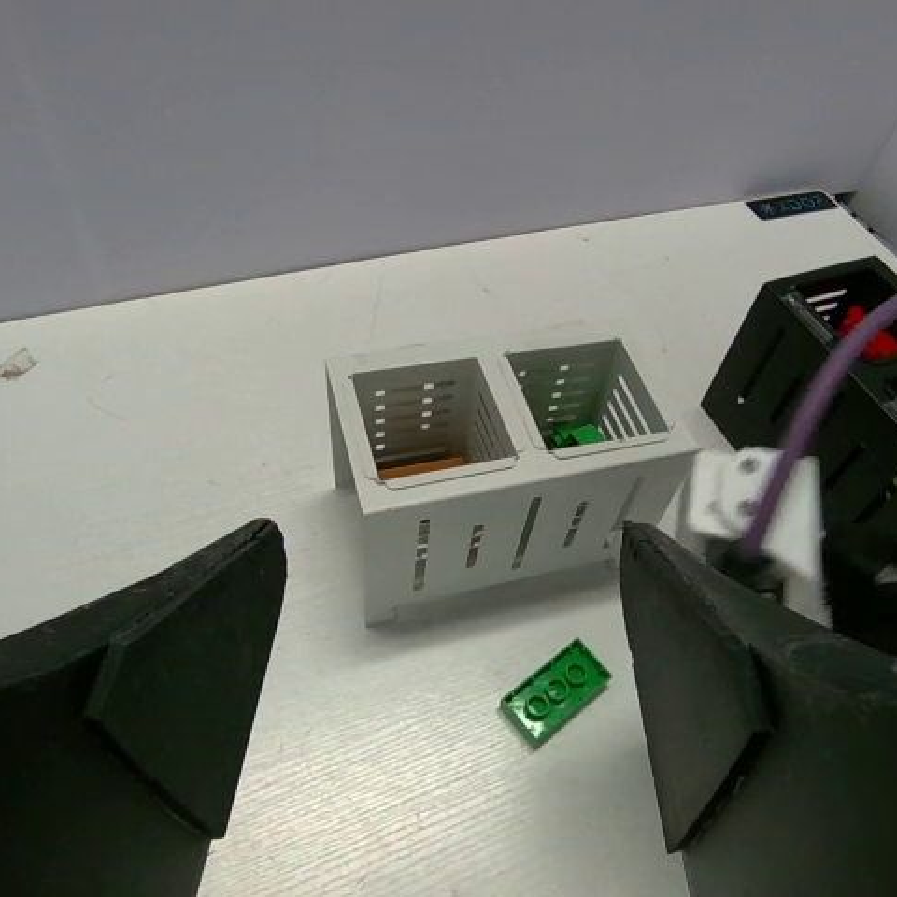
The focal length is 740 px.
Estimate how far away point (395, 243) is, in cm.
66.4
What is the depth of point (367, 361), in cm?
41.6
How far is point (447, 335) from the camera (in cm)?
61.9
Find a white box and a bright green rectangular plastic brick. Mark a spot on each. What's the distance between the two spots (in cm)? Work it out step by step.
White box: pixel (529, 509), depth ≈ 40.1 cm
Bright green rectangular plastic brick: pixel (570, 681), depth ≈ 44.1 cm
Gap in the image plane ≈ 11.0 cm
Depth gap = 44.1 - 40.1 = 4.0 cm
Total distance = √(gap in the image plane² + depth gap²) = √(11.0² + 4.0²) = 11.7 cm
